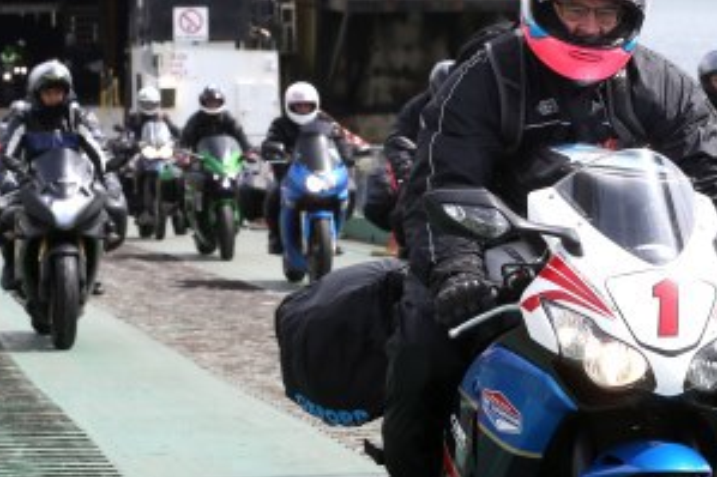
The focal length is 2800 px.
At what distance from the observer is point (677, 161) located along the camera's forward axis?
648 cm

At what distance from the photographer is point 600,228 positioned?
5713 millimetres

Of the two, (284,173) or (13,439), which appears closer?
(13,439)

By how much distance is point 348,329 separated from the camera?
6.66 m

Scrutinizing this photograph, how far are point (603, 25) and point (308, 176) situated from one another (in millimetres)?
15696

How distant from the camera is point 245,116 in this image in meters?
48.9

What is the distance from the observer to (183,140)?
2642 centimetres

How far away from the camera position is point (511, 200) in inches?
257

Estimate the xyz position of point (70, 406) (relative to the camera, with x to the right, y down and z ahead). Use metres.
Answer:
(-1.37, 0.80, 13.34)

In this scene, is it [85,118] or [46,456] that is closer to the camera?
[46,456]

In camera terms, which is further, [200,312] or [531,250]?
[200,312]

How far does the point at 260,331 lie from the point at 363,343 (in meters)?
11.1

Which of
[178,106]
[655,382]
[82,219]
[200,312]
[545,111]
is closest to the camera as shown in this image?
[655,382]

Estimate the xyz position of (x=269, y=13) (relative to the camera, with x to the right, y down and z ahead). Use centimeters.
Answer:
(-178, -452, 5614)

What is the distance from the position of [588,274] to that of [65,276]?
10.8m

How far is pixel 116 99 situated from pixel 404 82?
591 cm

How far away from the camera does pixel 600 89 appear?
650cm

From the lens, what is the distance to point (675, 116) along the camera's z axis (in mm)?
6495

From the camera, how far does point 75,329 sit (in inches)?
644

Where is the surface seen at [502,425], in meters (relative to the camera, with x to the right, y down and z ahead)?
(0.30, 0.39, 5.84)

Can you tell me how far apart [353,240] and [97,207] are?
1135cm

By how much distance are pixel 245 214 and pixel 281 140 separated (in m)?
2.82

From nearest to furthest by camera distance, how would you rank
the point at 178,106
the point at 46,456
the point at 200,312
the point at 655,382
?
the point at 655,382
the point at 46,456
the point at 200,312
the point at 178,106
